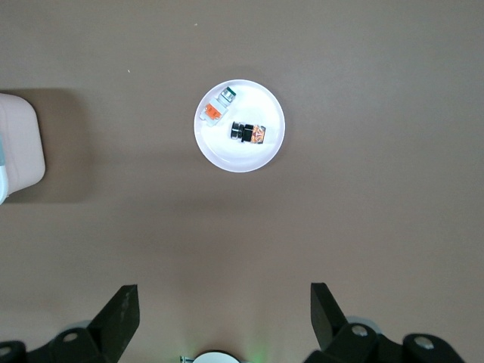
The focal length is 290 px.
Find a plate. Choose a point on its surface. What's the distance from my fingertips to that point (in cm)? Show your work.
Where the fingertips would meet: at (224, 289), depth ≈ 16.4 cm
Plate: at (228, 160), depth ≈ 61.9 cm
Forward = object depth - fingertip depth = 61.9 - 16.4 = 45.5 cm
Right of the fingertips ≈ -2.3 cm
Down from the fingertips ≈ -10.6 cm
Distance = sqrt(forward^2 + right^2 + down^2) = sqrt(45.5^2 + (-2.3)^2 + (-10.6)^2) = 46.8 cm
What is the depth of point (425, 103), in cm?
56.3
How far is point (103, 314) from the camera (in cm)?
11.9
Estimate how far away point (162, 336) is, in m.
0.739
